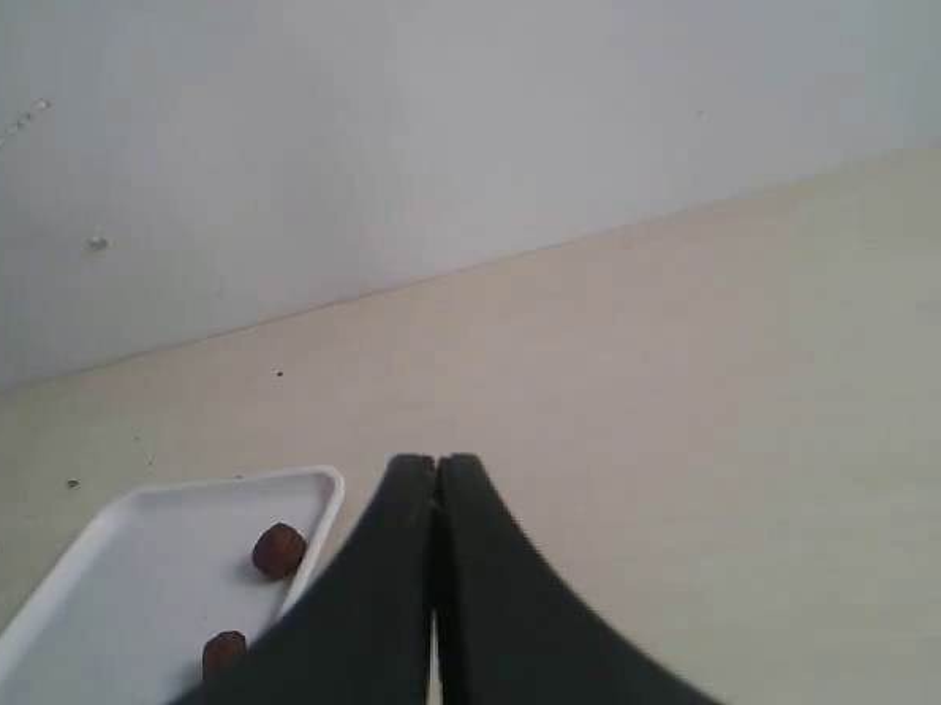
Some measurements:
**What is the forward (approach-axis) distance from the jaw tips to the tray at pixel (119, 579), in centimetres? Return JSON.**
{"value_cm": 28}

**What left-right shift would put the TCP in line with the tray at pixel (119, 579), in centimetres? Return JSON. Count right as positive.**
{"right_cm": -18}

